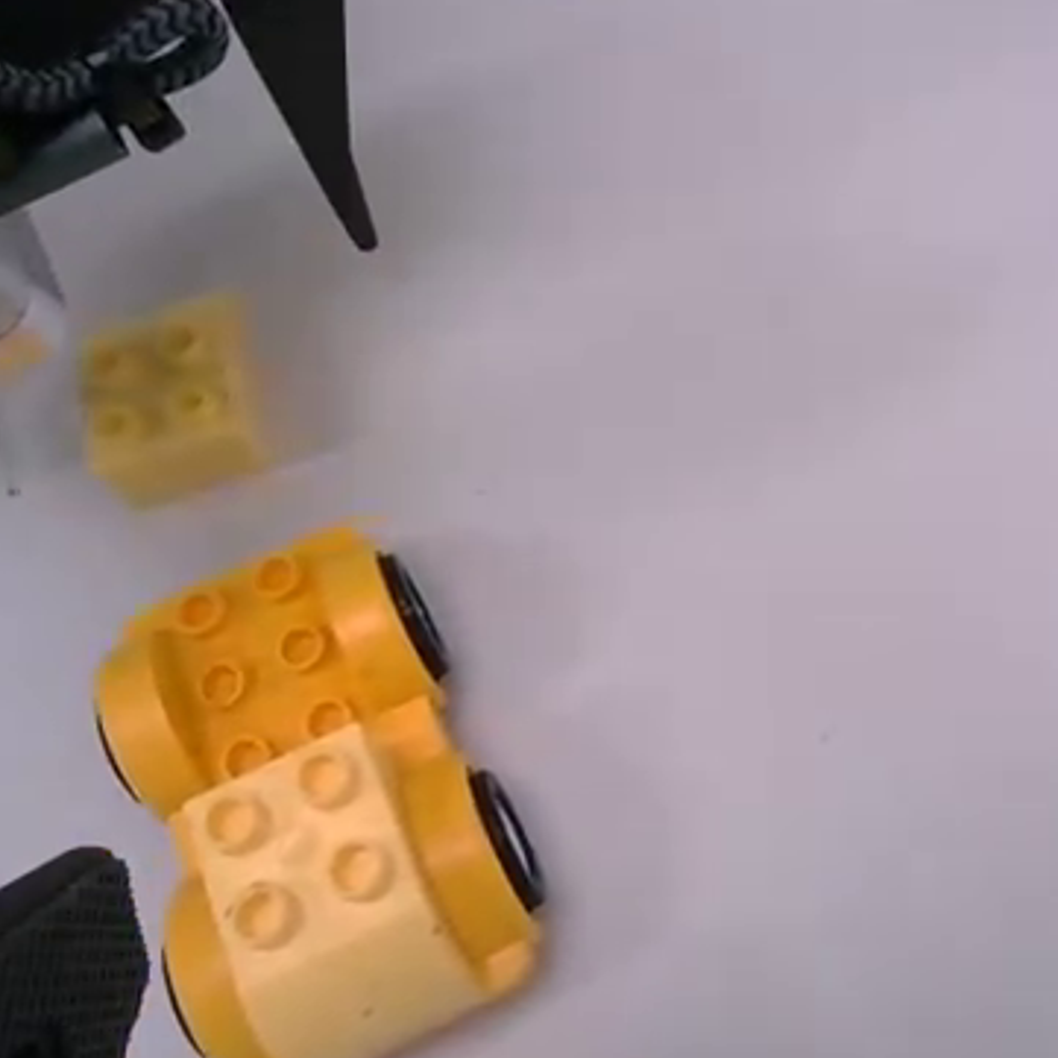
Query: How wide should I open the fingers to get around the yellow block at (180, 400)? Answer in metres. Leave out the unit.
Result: 0.036
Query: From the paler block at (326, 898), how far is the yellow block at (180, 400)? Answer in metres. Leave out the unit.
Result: 0.119
